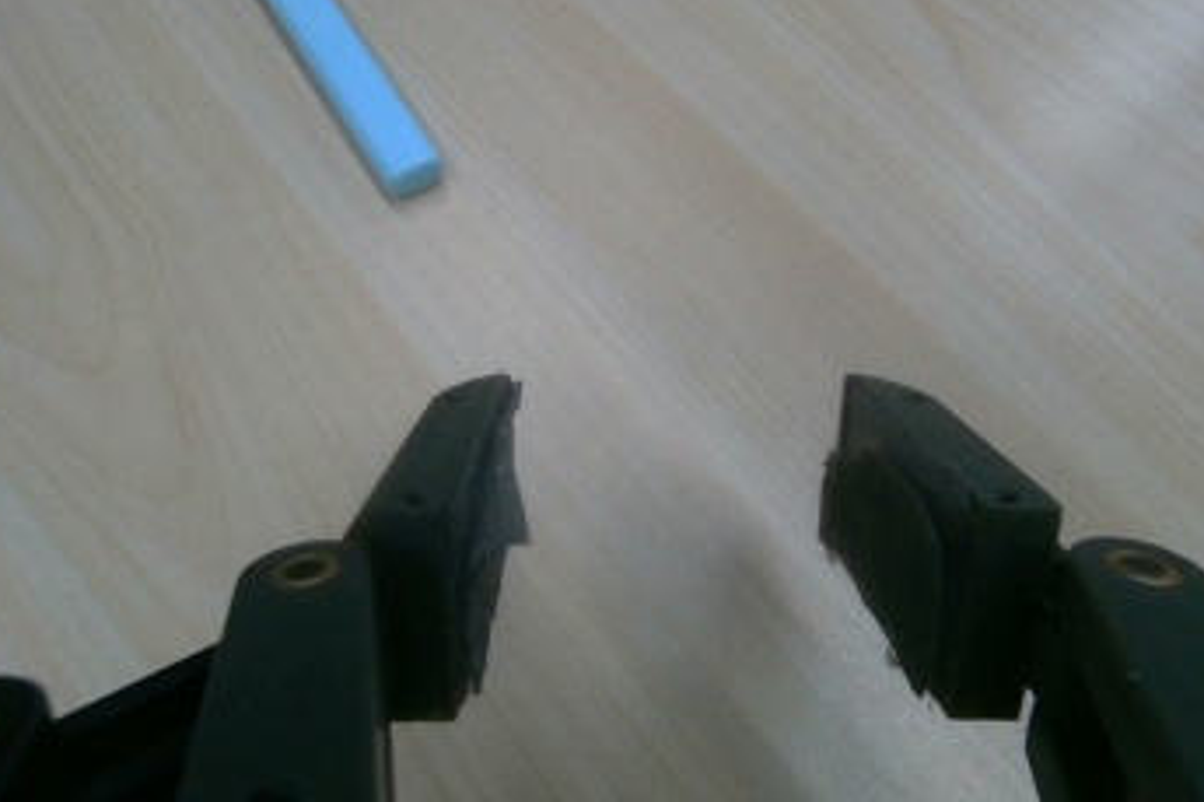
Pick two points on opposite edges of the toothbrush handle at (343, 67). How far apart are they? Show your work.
True size ≈ 1.5 cm
Endpoints: (317, 85), (373, 49)
Size in the image = √((373 − 317)² + (85 − 49)²) = 67 px
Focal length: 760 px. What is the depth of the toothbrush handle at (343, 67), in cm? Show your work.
Distance from the camera = focal length × true size ÷ size in the image = 760 × 1.5 ÷ 67 = 17.0 cm
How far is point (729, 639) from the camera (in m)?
0.128
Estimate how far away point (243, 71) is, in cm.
17.2
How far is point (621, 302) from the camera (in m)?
0.152
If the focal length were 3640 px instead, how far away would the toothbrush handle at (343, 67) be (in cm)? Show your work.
Distance from the camera = focal length × true size ÷ size in the image = 3640 × 1.5 ÷ 67 = 81.5 cm
